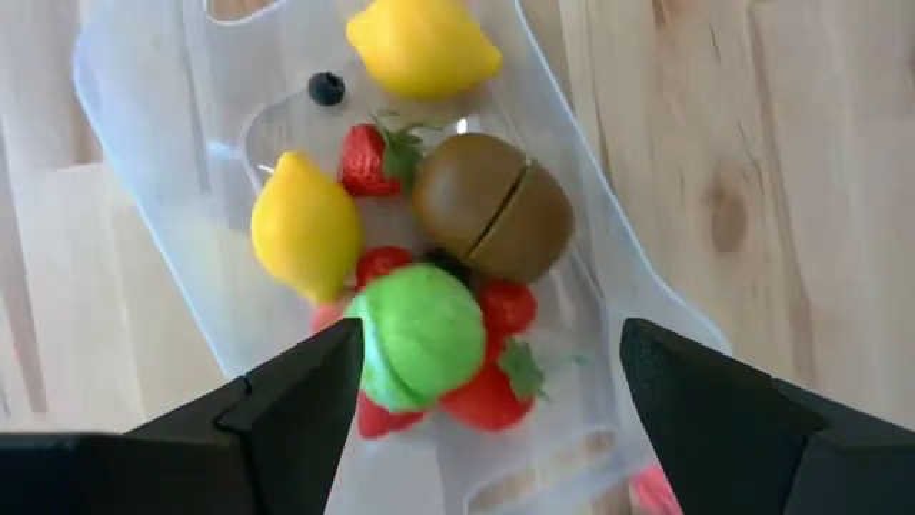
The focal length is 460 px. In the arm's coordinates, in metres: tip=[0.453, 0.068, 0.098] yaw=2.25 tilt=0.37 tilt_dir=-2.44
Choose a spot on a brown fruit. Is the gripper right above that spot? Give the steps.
Brown fruit: pixel (491, 202)
Where the gripper would land: (489, 314)
Offset right in the image ~ 0.000 m
Offset up in the image ~ 0.041 m
Image right, in the arm's axes = (cos(yaw), sin(yaw)) = (cos(2.25), sin(2.25)) = (-0.628, 0.778)
Image up, in the arm's axes = (-sin(yaw), cos(yaw)) = (-0.778, -0.628)
Move = offset right * image right + offset up * image up = 0.000 * (-0.628, 0.778) + 0.041 * (-0.778, -0.628) = (-0.032, -0.026) m
Goal = tip + move = (0.453, 0.068) + (-0.032, -0.026) = (0.421, 0.042) m
Length of the move = sqrt((-0.032)**2 + (-0.026)**2) = 0.041 m
Lined up (within 0.02 m)? 0.041 >= 0.02, so no
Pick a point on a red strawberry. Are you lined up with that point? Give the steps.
Red strawberry: pixel (382, 259)
Where the gripper would land: (489, 314)
Offset right in the image ~ -0.044 m
Offset up in the image ~ 0.022 m
Image right, in the arm's axes = (cos(yaw), sin(yaw)) = (cos(2.25), sin(2.25)) = (-0.628, 0.778)
Image up, in the arm's axes = (-sin(yaw), cos(yaw)) = (-0.778, -0.628)
Move = offset right * image right + offset up * image up = -0.044 * (-0.628, 0.778) + 0.022 * (-0.778, -0.628) = (0.011, -0.048) m
Goal = tip + move = (0.453, 0.068) + (0.011, -0.048) = (0.464, 0.020) m
Length of the move = sqrt(0.011**2 + (-0.048)**2) = 0.049 m
Lined up (within 0.02 m)? 0.049 >= 0.02, so no
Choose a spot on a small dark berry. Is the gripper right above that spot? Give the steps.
Small dark berry: pixel (325, 85)
Where the gripper would land: (489, 314)
Offset right in the image ~ -0.070 m
Offset up in the image ~ 0.099 m
Image right, in the arm's axes = (cos(yaw), sin(yaw)) = (cos(2.25), sin(2.25)) = (-0.628, 0.778)
Image up, in the arm's axes = (-sin(yaw), cos(yaw)) = (-0.778, -0.628)
Move = offset right * image right + offset up * image up = -0.070 * (-0.628, 0.778) + 0.099 * (-0.778, -0.628) = (-0.033, -0.117) m
Goal = tip + move = (0.453, 0.068) + (-0.033, -0.117) = (0.420, -0.049) m
Length of the move = sqrt((-0.033)**2 + (-0.117)**2) = 0.122 m
Lined up (within 0.02 m)? 0.122 >= 0.02, so no
